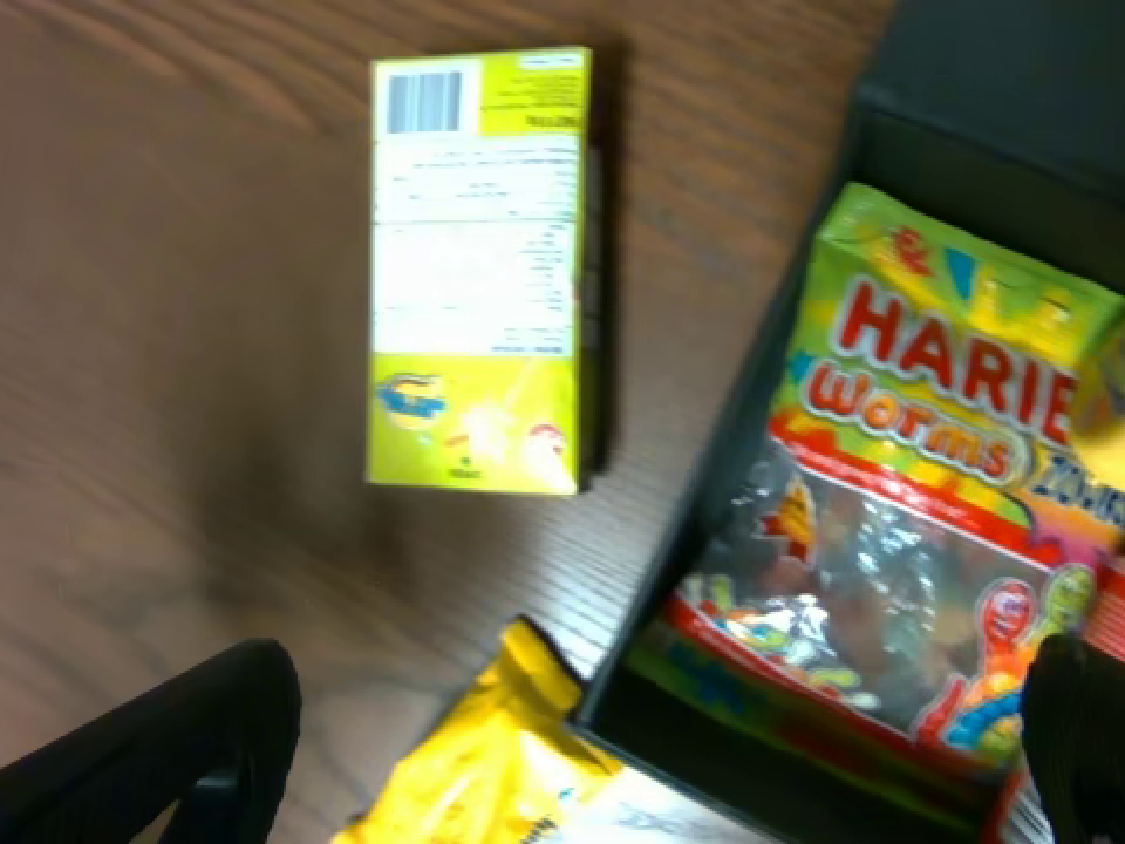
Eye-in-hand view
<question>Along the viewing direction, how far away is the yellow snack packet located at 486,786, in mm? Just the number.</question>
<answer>264</answer>
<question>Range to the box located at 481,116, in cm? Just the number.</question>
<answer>24.7</answer>
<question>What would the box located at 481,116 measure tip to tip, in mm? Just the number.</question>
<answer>143</answer>
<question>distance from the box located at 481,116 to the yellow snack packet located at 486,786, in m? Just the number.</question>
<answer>0.228</answer>
